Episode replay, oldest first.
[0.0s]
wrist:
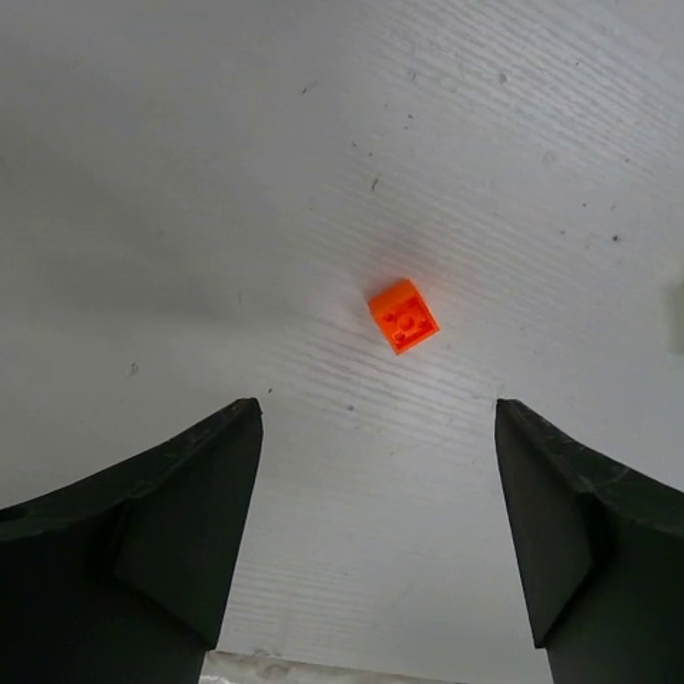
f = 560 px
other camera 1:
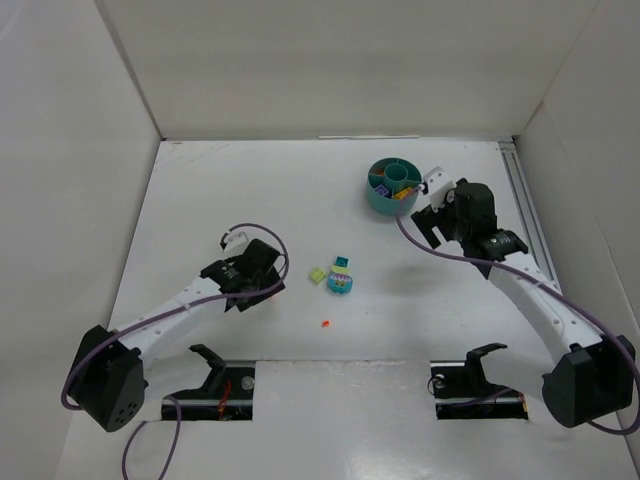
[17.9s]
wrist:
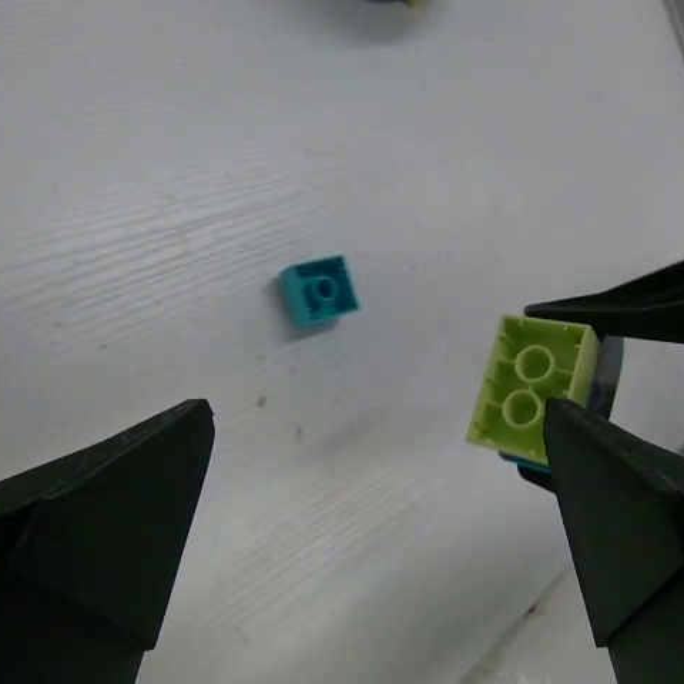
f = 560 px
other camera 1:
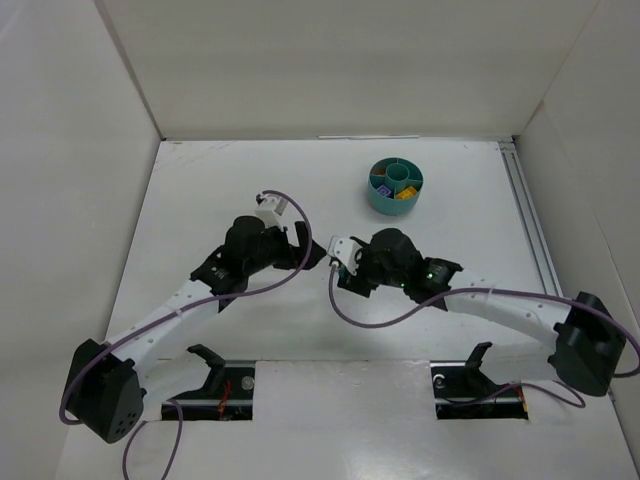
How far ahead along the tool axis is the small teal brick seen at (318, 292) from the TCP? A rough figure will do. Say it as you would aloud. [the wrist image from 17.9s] one hundred thirty-three millimetres
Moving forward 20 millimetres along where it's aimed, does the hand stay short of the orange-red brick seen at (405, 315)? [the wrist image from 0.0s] yes
